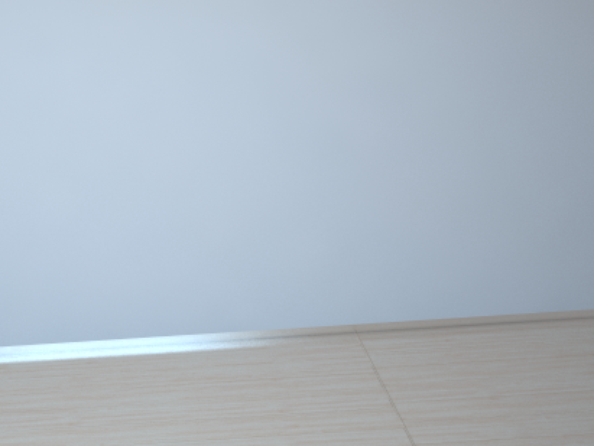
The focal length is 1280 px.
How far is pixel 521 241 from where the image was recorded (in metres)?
6.28

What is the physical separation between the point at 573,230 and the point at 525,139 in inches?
19.6

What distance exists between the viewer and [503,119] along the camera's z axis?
618 cm

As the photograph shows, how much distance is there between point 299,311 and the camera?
625 cm

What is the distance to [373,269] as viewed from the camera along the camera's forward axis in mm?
6244

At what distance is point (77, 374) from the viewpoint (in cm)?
577

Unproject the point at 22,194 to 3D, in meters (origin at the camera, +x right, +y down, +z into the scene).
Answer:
(-1.31, -0.14, 6.05)

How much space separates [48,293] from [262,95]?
55.3 inches

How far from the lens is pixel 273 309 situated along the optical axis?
6.23 meters

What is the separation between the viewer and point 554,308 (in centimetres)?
635

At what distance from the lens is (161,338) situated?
245 inches

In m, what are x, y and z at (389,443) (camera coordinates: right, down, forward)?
(0.33, 0.79, 4.70)

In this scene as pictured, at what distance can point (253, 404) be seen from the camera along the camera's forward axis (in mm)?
5219

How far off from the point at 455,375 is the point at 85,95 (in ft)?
6.99

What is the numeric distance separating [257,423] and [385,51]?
201 cm

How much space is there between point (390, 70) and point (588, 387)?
175 cm

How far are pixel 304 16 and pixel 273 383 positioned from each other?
68.4 inches

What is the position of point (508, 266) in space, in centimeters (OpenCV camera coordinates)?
(100, 20, 629)
